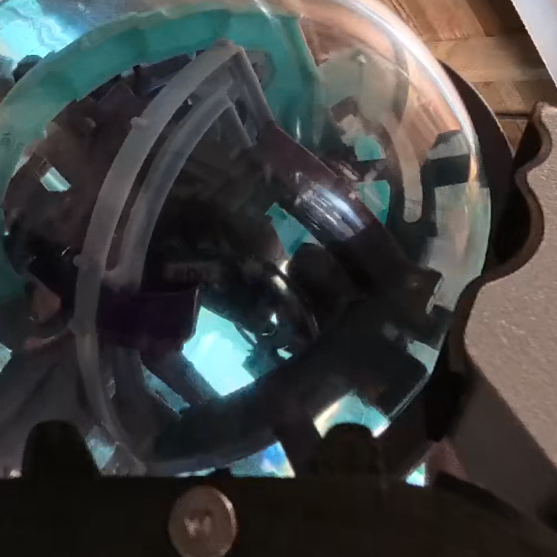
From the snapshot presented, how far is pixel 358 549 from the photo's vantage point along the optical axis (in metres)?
0.057

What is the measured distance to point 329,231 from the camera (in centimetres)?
12.3

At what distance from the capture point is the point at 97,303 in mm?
114

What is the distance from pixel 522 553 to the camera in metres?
0.059

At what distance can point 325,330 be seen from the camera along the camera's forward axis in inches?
4.94

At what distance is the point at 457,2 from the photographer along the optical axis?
304.1 centimetres

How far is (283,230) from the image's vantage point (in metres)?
0.121

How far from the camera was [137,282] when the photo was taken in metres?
0.115

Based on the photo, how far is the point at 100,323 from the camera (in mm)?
115
